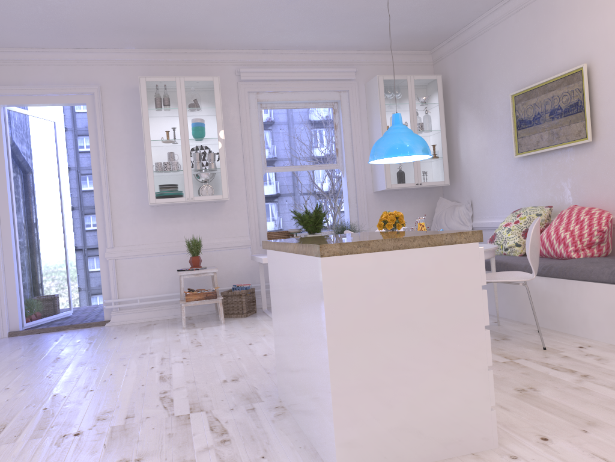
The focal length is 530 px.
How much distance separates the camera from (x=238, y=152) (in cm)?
608

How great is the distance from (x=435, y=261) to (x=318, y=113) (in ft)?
15.6

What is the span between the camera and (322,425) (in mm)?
2039

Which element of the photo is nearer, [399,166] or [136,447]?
[136,447]

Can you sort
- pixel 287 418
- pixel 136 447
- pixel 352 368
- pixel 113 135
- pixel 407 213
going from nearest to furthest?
pixel 352 368 < pixel 136 447 < pixel 287 418 < pixel 113 135 < pixel 407 213

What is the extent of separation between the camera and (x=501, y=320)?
172 inches

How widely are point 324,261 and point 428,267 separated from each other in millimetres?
405

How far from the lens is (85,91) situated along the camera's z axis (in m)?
5.65

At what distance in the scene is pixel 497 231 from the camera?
495 centimetres

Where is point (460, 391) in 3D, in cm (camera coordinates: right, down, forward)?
(58, 61, 202)

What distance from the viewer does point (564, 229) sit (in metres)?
4.14

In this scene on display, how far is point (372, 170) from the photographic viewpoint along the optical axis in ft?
21.2

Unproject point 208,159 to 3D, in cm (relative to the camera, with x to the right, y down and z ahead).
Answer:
(-104, -75, 560)

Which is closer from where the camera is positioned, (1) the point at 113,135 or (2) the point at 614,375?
(2) the point at 614,375

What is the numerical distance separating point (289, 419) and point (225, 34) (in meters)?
4.25

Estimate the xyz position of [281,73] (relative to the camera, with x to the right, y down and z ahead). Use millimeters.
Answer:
(-301, -1807, 6127)

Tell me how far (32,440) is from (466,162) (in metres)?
5.14

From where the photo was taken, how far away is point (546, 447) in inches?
80.0

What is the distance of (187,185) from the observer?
5540mm

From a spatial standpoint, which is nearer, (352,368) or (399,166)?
(352,368)

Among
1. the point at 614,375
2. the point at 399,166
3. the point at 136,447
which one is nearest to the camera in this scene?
the point at 136,447

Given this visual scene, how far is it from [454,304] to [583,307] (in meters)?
2.07

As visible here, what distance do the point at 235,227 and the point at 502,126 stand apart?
10.1 feet
